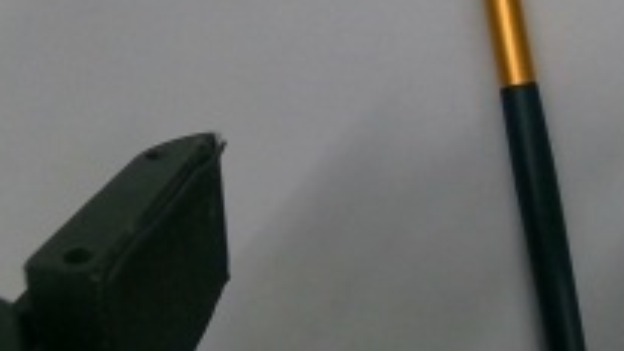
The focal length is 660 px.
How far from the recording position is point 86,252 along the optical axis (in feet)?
0.229

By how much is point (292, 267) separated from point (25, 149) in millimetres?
64

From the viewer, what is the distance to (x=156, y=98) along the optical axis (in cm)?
14.5

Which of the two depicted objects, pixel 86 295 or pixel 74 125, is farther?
pixel 74 125

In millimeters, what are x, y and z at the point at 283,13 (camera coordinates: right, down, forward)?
(-6, -34, 139)

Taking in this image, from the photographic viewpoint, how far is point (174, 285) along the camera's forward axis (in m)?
0.082

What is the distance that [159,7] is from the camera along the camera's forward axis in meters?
0.145

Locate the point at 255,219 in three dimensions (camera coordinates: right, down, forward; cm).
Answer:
(-1.1, 0.9, 13.9)

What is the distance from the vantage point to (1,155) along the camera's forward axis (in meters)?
0.152

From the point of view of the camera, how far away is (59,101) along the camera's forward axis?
14.9cm

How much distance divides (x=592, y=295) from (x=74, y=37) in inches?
4.78

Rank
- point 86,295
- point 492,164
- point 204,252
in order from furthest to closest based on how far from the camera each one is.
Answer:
point 492,164, point 204,252, point 86,295

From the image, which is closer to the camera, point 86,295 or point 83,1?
point 86,295

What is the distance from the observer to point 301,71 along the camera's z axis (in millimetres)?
138

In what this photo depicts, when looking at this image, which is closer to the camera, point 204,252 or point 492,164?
point 204,252

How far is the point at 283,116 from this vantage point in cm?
13.8

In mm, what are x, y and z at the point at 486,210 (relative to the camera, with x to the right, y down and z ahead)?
(35, 7, 129)

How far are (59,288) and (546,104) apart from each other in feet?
0.315

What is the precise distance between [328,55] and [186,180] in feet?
0.197

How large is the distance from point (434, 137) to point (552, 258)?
3.3 centimetres

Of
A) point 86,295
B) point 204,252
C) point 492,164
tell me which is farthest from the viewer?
point 492,164

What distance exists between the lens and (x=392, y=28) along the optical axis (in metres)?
0.134

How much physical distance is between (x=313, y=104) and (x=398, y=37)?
22 millimetres
